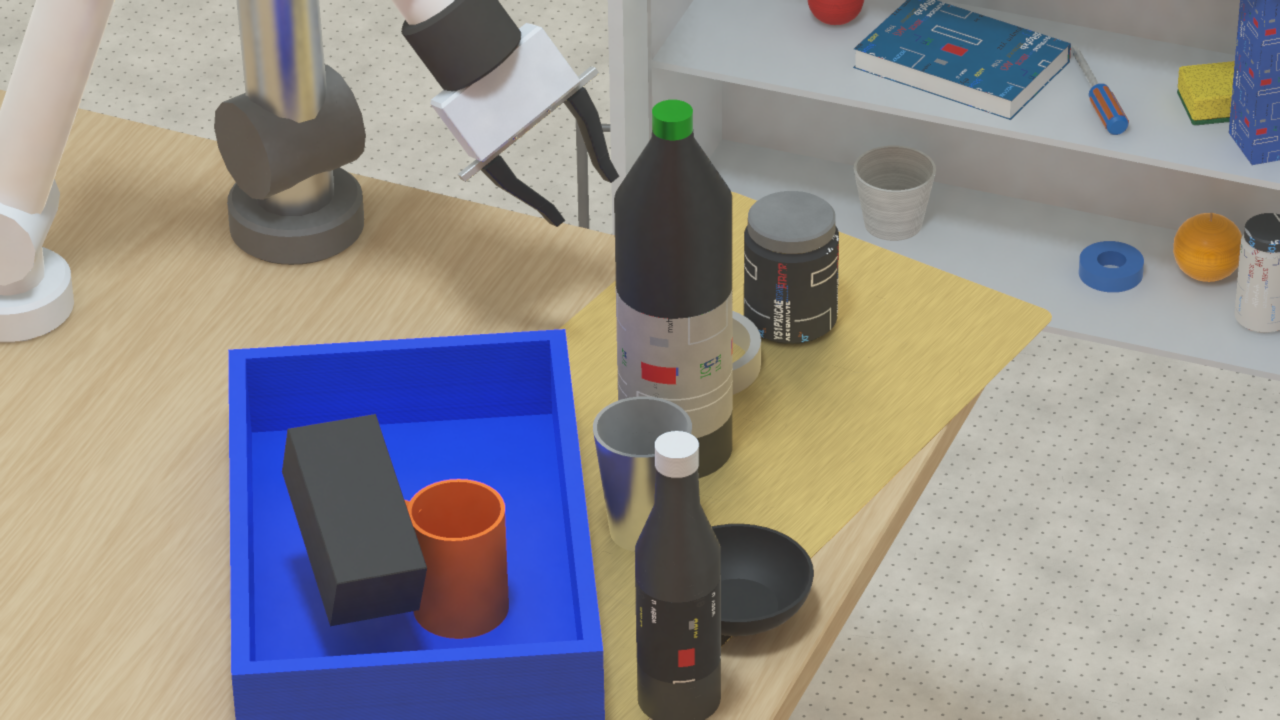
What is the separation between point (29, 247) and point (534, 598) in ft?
1.730

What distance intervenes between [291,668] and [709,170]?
485mm

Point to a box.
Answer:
(353, 520)

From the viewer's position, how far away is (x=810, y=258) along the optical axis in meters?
3.277

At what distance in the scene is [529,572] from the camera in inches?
122.18

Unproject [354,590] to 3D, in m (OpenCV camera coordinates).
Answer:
(-0.202, 0.163, 2.952)

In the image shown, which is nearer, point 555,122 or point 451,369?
point 451,369

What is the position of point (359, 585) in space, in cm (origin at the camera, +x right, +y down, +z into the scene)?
(-19.8, 15.9, 294.9)

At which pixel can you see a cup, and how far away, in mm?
(632, 459), 3058 mm

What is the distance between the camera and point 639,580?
2.911 metres

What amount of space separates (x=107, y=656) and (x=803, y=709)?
3.680ft

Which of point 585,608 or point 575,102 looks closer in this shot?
point 585,608

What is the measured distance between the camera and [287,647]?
3039 mm

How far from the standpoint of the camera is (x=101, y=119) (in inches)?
141.87

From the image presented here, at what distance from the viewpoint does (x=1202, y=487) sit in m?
4.276

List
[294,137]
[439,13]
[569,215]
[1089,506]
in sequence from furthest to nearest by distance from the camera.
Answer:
1. [569,215]
2. [1089,506]
3. [294,137]
4. [439,13]

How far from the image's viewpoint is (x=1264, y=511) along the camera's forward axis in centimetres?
424.4

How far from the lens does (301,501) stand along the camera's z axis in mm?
3006

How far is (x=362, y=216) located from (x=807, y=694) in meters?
0.825
